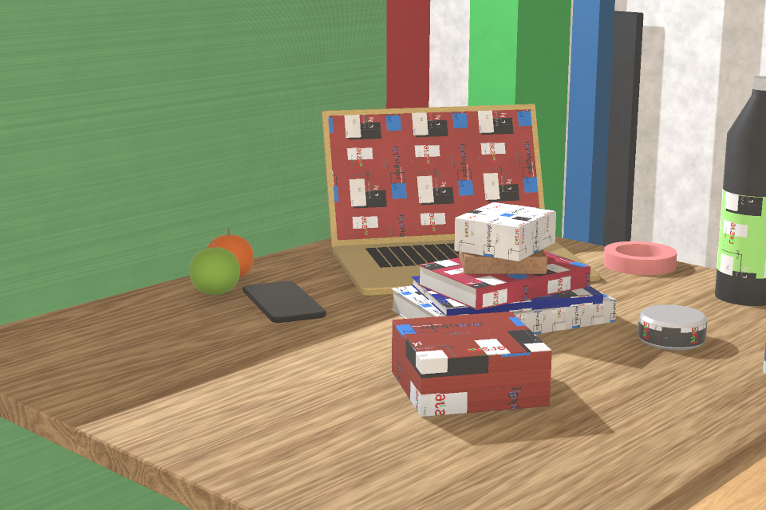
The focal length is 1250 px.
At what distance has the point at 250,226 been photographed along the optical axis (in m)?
2.121

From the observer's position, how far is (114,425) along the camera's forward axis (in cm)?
132.9

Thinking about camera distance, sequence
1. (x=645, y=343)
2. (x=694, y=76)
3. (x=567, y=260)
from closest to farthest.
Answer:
(x=645, y=343) < (x=567, y=260) < (x=694, y=76)

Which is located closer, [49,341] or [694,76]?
[49,341]

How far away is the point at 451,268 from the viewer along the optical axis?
1655 mm

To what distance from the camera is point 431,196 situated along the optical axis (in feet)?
6.681

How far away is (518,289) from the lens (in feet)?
5.272

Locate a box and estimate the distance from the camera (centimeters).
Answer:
(470, 363), 135.0 centimeters

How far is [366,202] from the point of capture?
2013 mm

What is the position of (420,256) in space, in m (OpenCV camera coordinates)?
(0.058, 0.003, 1.930)

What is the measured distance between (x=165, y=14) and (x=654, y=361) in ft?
2.993

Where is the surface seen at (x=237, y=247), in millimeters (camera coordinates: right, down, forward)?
(-212, -11, 1823)

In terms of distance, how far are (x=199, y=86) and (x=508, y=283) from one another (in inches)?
26.28

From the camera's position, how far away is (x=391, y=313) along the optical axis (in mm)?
1701

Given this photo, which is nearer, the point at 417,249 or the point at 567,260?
the point at 567,260

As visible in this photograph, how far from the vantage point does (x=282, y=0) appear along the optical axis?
2083mm

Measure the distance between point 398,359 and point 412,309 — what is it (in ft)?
0.721

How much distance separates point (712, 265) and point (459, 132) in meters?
2.496
